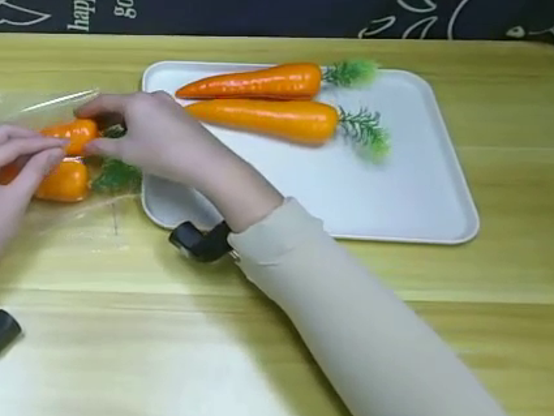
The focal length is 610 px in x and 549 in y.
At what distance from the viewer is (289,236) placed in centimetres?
46.6

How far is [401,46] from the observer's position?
2.466ft

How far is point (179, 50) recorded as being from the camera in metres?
0.666

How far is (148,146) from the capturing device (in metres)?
0.493

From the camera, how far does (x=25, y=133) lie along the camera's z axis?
1.541ft

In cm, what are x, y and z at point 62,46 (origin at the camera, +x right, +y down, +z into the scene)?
(-22.6, -19.4, 63.2)

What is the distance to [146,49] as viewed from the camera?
65.9cm

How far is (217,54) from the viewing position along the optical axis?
67.3 centimetres

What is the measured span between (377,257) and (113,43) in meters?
0.355

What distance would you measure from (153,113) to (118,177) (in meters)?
0.094

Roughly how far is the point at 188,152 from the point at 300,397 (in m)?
0.227

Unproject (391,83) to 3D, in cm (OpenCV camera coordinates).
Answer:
(11.6, -14.5, 69.7)

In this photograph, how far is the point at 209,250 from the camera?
51.7 cm

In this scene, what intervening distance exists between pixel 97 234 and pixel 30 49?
253 millimetres

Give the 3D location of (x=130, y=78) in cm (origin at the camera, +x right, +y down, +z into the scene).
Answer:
(-14.6, -14.9, 63.1)

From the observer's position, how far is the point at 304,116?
639mm
